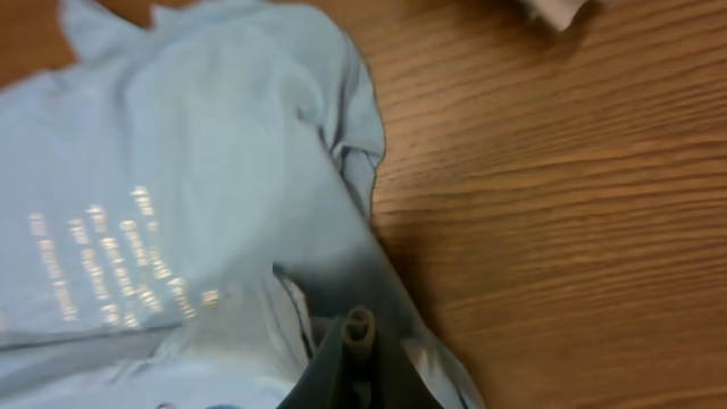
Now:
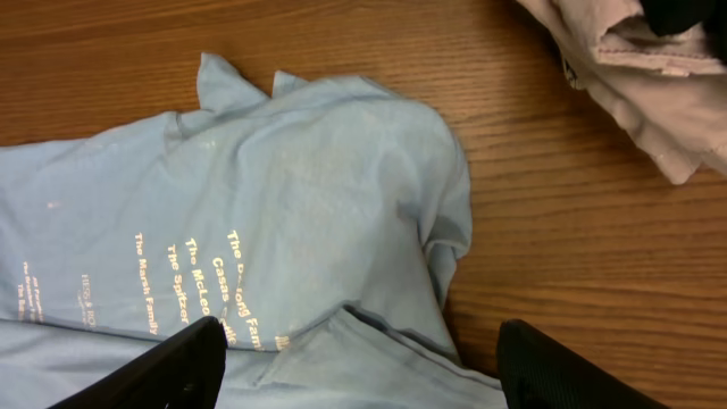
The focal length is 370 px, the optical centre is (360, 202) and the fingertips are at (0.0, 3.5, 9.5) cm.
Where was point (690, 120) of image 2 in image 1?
out of view
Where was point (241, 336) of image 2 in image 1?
[165, 301]
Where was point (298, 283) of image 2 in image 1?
[215, 226]
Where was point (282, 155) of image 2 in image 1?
[170, 86]
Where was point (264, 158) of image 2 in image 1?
[152, 95]
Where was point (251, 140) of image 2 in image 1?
[134, 78]
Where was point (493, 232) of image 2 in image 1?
[407, 132]
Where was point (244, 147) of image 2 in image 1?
[129, 87]
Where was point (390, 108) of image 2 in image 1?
[272, 16]
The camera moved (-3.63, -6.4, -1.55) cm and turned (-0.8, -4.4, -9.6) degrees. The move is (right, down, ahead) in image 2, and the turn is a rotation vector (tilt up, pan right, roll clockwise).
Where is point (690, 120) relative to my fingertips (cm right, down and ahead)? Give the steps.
Match in image 1: out of view, so can't triangulate
Depth ~ 16.8 cm
Right of the camera ~ 15.2 cm
Down from the camera ~ -3.8 cm
From the fingertips = (right, down, depth) - fingertips = (15.2, -3.8, 16.8) - (0.0, 3.5, 9.5) = (15.2, -7.3, 7.3) cm
Between the fingers? no
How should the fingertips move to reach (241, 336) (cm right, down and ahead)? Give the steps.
Match in image 1: (165, 301)
Lens distortion: small
With the camera's turn undone = (165, 301) rotated by (0.8, 4.4, 9.6) degrees = (188, 262)
Shift in y = 262 - 336 = -74 px
Pixels from centre = 262 - 202 = 60 px
Depth = (focal length * move down - pixels from centre * move ahead) / shift = (370 * (-6.4) - 60 * (-1.55)) / (-74) = (-2368 - (-93)) / (-74) = -2275 / (-74) = 30.7 cm
Right of the camera = (x - centre x) * depth / focal length = (241 - 360) * 30.7 / 370 = -9.9 cm
Down from the camera = (y - centre y) * depth / focal length = (336 - 202) * 30.7 / 370 = 11.1 cm
From the fingertips = (right, down, depth) - fingertips = (-9.9, 11.1, 30.7) - (0.0, 3.5, 9.5) = (-9.9, 7.6, 21.2) cm
Between the fingers? no
